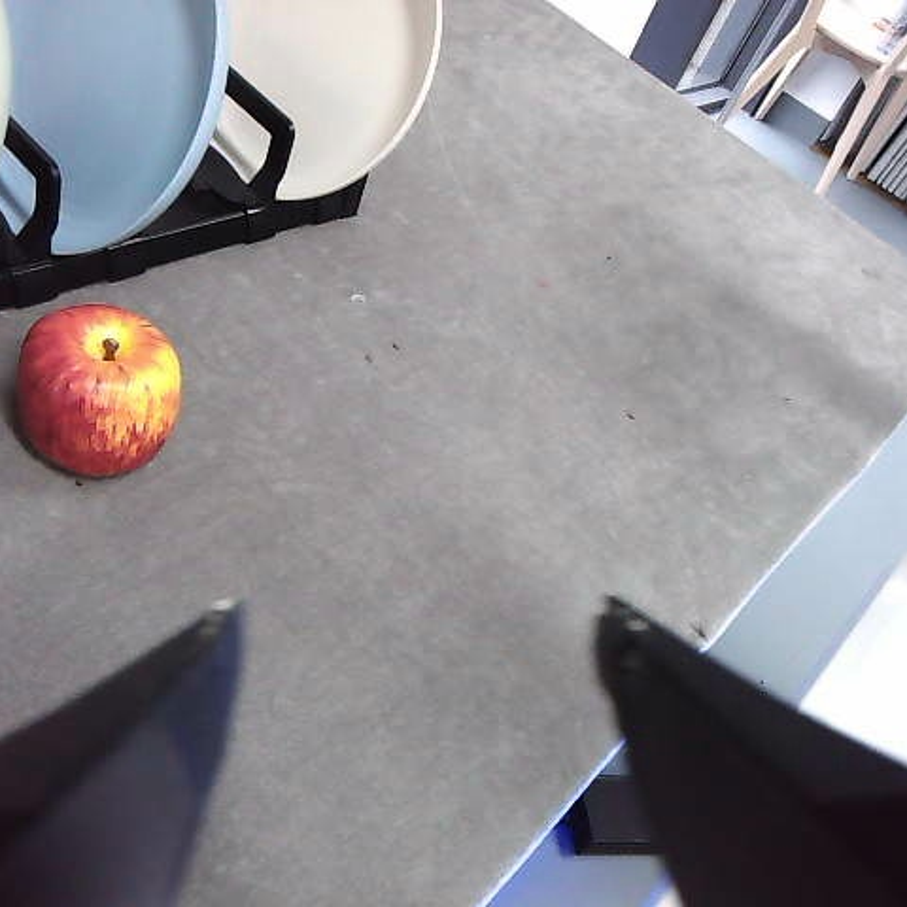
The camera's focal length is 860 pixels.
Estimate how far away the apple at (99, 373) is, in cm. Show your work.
True size ≈ 7.9 cm
Edge pixels: (99, 305), (99, 477)
Size in the image = 477 - 305 = 172 px
Distance = focal length · true size / size in the image = 860 · 7.9 / 172 = 39.5 cm
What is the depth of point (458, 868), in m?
0.349
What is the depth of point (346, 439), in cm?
47.8
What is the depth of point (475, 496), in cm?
48.1
